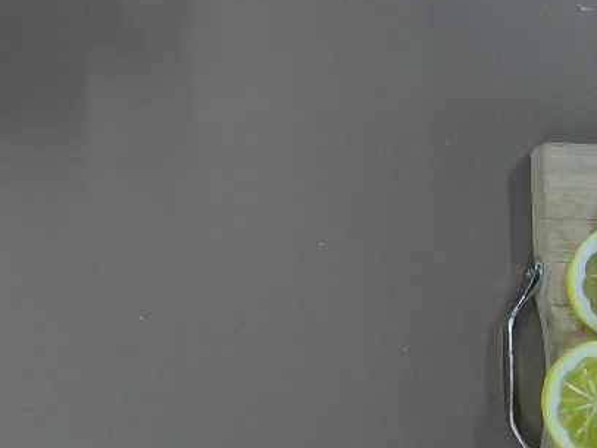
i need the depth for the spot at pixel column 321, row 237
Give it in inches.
14.1

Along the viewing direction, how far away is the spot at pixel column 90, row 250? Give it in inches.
13.6

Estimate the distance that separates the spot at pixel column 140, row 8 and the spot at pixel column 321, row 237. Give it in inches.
6.2

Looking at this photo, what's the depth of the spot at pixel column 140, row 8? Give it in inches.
14.4

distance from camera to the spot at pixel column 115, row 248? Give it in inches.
13.7

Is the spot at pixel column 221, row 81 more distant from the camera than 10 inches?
yes

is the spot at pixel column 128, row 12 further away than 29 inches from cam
no

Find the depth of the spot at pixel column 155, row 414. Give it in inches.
13.3

